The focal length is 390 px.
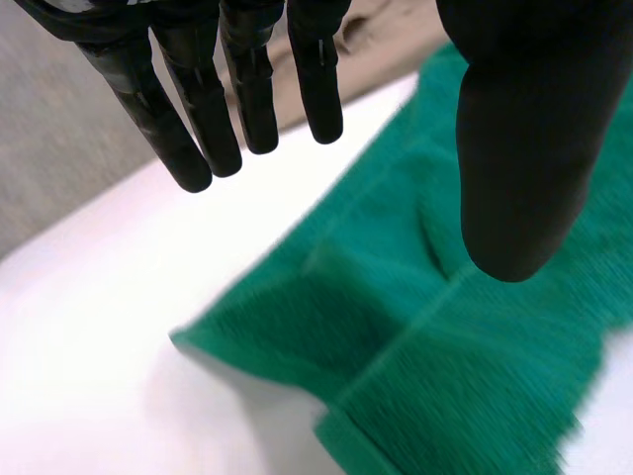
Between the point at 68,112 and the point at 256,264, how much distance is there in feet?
1.418

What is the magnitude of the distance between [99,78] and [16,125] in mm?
128

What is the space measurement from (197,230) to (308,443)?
0.263 meters

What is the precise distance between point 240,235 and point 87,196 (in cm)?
37.7

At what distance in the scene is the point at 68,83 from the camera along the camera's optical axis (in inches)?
21.18

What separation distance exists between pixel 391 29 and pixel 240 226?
1.158 ft

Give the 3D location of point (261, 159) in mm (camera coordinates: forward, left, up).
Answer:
(455, 65, 95)

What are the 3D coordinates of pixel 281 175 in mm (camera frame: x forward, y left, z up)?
(413, 38, 69)

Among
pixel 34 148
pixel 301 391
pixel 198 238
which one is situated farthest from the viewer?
pixel 34 148

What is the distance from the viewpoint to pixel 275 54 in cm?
59.8

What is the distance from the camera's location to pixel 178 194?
484 mm

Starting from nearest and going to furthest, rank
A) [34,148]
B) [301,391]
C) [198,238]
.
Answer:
[301,391] → [198,238] → [34,148]

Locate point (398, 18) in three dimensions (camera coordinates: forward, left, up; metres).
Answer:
(0.523, -0.109, 0.302)

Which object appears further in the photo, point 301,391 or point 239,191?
point 239,191

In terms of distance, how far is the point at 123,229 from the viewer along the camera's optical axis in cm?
48.0

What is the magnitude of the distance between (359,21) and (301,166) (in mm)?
277

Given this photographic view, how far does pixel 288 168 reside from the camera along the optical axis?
41.8cm

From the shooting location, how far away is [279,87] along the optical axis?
58.7 centimetres

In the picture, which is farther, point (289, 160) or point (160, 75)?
point (160, 75)

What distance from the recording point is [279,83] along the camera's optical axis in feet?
1.949

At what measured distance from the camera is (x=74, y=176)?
58.8 centimetres

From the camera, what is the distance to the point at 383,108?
1.408 feet

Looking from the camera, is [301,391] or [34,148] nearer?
[301,391]
